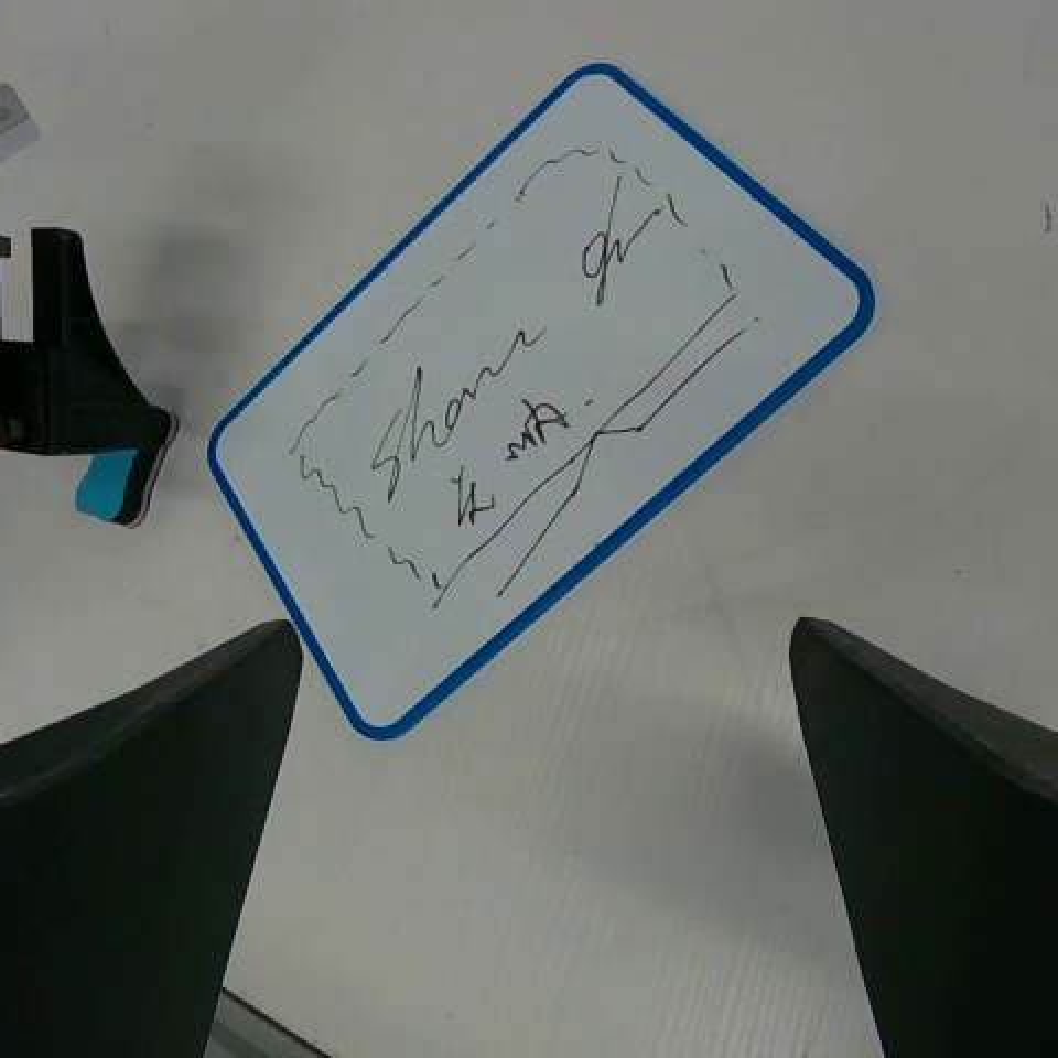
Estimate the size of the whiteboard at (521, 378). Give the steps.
Real span ≈ 29.8 cm
Endpoints: (281, 596), (747, 176)
Span in pixels = √((747 - 281)² + (596 - 176)²) = 627 px
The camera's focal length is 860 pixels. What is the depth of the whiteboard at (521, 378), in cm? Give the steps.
Distance = focal length × real span / span in pixels = 860 × 29.8 / 627 = 40.9 cm
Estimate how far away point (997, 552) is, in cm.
30.9
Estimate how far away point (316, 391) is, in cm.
45.4
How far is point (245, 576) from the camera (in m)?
0.445
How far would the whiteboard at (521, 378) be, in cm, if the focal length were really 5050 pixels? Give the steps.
Distance = focal length × real span / span in pixels = 5050 × 29.8 / 627 = 240.0 cm
